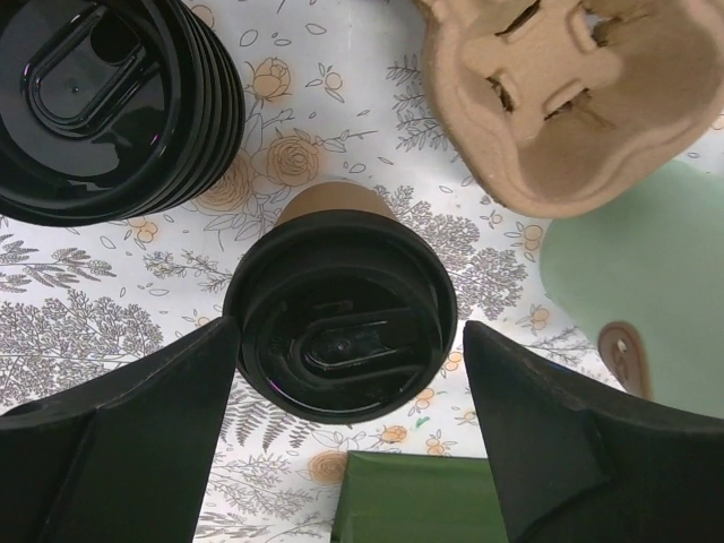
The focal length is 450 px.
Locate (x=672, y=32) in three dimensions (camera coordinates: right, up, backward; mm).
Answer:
(120, 91, -165)

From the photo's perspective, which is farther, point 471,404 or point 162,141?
point 471,404

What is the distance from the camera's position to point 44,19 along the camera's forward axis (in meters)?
0.14

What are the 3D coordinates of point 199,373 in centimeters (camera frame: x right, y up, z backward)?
(-4.0, -2.5, -11.4)

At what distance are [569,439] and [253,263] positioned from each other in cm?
10.6

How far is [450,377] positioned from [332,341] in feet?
0.57

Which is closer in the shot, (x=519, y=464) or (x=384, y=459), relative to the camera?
(x=519, y=464)

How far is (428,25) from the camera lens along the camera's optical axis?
0.513 feet

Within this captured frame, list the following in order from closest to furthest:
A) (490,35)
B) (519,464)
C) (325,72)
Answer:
(519,464) < (490,35) < (325,72)

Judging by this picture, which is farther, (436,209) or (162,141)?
(436,209)

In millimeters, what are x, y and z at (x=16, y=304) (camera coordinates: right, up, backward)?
(-199, -17, -259)

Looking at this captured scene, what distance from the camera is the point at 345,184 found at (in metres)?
0.23

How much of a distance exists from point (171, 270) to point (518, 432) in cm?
21.3

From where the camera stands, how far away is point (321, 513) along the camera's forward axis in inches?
14.56

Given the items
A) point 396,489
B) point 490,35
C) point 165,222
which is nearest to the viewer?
point 490,35

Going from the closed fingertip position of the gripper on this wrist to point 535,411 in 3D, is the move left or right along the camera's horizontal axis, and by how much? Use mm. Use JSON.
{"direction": "right", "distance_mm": 39}

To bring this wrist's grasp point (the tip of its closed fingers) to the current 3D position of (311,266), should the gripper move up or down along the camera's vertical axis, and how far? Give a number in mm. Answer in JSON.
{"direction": "up", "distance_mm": 21}

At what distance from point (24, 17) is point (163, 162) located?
2.48 inches

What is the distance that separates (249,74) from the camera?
0.680ft

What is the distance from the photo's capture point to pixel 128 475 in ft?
0.26

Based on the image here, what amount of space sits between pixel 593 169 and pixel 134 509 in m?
0.20

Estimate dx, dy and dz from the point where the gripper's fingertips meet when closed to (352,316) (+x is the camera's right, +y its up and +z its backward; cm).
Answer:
(0.1, 0.4, 0.0)

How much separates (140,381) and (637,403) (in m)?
0.10

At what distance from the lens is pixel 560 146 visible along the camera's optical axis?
20.0 centimetres

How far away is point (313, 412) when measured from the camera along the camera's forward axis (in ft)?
0.56

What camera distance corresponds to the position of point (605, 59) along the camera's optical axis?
0.629ft

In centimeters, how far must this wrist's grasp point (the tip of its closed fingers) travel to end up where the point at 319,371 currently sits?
2.3
